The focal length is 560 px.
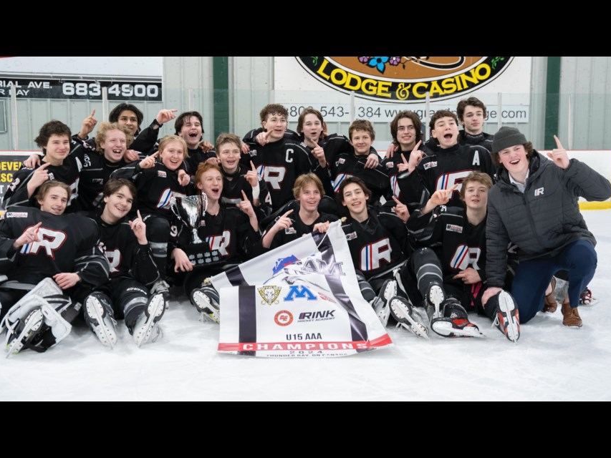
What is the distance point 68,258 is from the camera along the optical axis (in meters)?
2.69

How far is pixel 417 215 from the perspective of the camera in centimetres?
298

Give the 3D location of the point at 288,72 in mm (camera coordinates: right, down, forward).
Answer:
(-320, -2912, 10332)

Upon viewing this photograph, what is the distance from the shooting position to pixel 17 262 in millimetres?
2644

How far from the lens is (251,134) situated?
162 inches

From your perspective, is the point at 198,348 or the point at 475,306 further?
the point at 475,306

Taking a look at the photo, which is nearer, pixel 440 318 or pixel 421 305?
pixel 440 318

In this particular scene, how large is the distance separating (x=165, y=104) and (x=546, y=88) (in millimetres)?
7478

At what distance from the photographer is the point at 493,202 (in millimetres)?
2818

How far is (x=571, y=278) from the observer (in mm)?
2726

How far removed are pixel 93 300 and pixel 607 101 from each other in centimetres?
964

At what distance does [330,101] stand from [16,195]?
24.0 ft

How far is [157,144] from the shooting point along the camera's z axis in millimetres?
4036

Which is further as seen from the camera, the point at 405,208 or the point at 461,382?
the point at 405,208

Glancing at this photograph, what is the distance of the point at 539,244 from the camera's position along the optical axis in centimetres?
278

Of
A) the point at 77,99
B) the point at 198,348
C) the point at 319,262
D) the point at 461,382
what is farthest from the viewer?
the point at 77,99

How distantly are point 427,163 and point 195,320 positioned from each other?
177cm

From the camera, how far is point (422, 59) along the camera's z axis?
10736mm

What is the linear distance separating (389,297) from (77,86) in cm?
835

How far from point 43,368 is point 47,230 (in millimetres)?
773

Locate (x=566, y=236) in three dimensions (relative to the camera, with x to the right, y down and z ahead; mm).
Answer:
(1287, 37, 2759)

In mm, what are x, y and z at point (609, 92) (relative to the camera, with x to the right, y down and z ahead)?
(6219, -2788, 11462)

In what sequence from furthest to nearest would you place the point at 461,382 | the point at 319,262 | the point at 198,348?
the point at 319,262 > the point at 198,348 > the point at 461,382
